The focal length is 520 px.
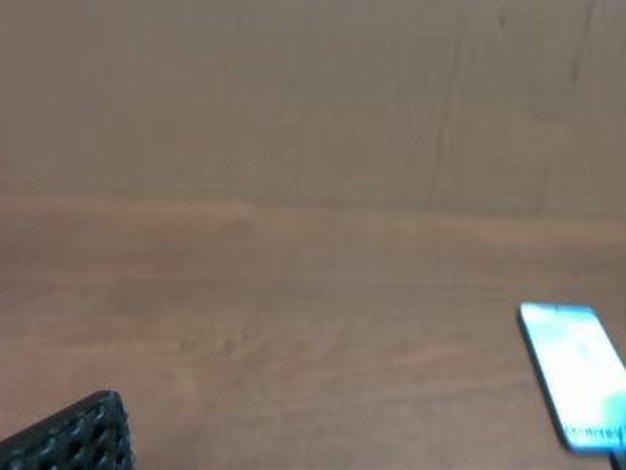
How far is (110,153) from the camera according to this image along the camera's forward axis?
62.4 cm

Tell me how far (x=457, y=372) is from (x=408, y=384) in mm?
44

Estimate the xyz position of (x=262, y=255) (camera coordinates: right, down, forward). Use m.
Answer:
(-0.050, 0.021, 0.545)

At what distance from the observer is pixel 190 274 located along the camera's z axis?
0.514 meters

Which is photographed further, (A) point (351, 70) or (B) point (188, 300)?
(A) point (351, 70)

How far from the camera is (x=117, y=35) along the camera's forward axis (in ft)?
1.846

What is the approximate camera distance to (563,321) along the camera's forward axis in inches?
17.63

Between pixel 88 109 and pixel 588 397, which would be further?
pixel 88 109

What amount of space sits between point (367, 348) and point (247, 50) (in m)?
0.340

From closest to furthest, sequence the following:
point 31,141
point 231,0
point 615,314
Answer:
1. point 615,314
2. point 231,0
3. point 31,141

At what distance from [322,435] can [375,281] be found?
0.628ft

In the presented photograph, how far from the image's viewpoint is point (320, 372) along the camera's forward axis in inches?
15.91

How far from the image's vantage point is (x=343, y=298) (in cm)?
48.6

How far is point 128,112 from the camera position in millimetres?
601

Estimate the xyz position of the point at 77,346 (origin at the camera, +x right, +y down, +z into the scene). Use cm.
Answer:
(-18.1, 8.7, 42.7)

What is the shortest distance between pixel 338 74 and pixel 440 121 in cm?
13.0

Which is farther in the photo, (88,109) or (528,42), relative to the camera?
(88,109)

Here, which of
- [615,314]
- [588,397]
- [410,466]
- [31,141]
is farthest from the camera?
[31,141]

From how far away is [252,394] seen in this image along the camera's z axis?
0.385m

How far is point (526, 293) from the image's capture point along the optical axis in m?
0.499

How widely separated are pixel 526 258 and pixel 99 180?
1.645 feet

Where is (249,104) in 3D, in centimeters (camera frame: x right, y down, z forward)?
(-6.9, -14.6, 59.3)

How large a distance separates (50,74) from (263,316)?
0.357 m
